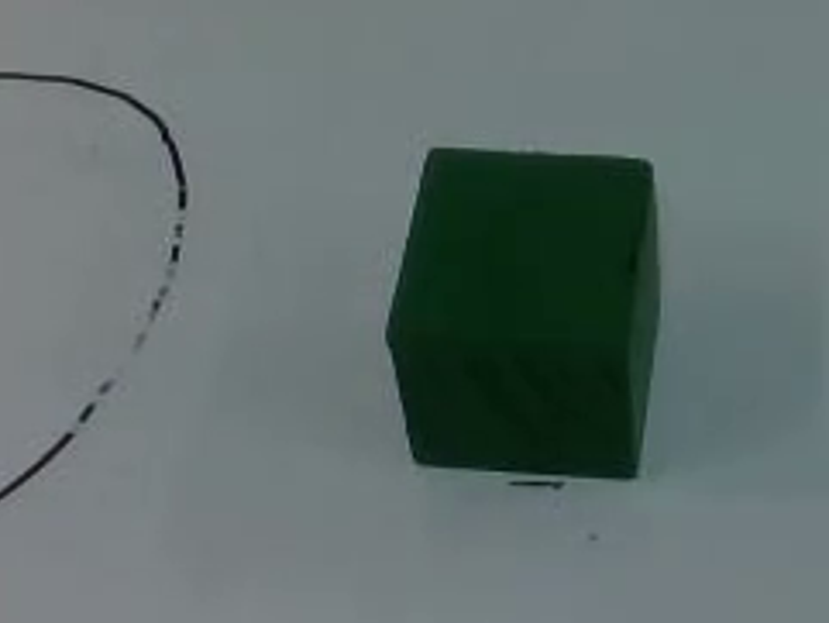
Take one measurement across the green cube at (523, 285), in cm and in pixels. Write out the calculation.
Physical span ≈ 6.6 cm
Edges: (514, 469), (531, 156)
Apparent span = √((531 - 514)² + (469 - 156)²) = 313 px
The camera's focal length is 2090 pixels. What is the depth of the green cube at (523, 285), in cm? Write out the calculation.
Distance from the camera = focal length × physical span / apparent span = 2090 × 6.6 / 313 = 44.1 cm
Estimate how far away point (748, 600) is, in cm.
42.4
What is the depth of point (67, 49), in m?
0.541
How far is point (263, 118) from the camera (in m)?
0.521
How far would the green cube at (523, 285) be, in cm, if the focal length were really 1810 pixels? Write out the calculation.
Distance from the camera = focal length × physical span / apparent span = 1810 × 6.6 / 313 = 38.2 cm
